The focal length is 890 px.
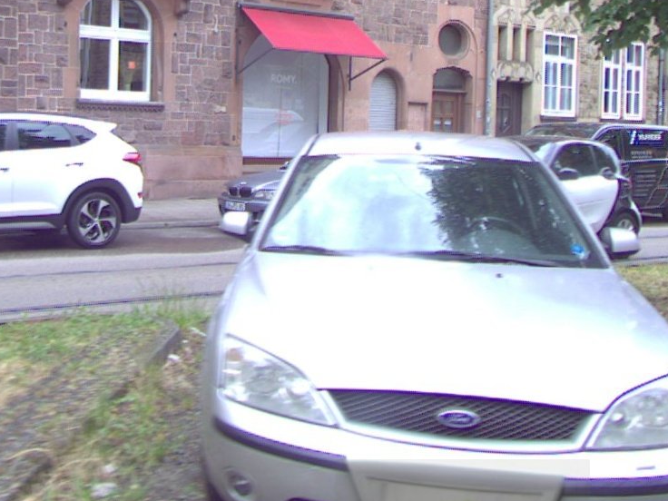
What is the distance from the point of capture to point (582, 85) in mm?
24850

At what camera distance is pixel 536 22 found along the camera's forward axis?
2328 cm

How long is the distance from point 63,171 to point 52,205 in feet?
1.46

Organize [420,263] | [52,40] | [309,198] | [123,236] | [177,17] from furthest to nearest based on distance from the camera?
1. [177,17]
2. [52,40]
3. [123,236]
4. [309,198]
5. [420,263]

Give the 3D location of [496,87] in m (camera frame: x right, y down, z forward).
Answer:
(4.10, -4.07, 23.94)

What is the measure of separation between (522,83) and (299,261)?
68.1 ft

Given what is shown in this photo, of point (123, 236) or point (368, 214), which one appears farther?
point (123, 236)

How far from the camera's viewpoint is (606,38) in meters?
7.35

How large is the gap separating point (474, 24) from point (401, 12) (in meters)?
2.45

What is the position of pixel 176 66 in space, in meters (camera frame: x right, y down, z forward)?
(-2.94, -3.31, 16.48)

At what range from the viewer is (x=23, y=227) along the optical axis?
1167cm

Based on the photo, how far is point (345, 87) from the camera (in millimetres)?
19390

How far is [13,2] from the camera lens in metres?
14.1

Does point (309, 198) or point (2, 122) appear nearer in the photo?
point (309, 198)

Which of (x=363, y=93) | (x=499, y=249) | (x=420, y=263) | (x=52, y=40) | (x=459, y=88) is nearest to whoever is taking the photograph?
(x=420, y=263)

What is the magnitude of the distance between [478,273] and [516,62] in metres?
20.3

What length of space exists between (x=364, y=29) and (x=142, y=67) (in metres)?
5.28

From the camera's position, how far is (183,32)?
54.0ft

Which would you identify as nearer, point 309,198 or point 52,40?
point 309,198

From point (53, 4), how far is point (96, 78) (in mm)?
2843

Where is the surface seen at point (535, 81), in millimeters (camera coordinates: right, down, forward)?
(4933, -4120, 23543)

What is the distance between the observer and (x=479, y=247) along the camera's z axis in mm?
3906

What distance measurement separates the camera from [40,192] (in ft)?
34.2
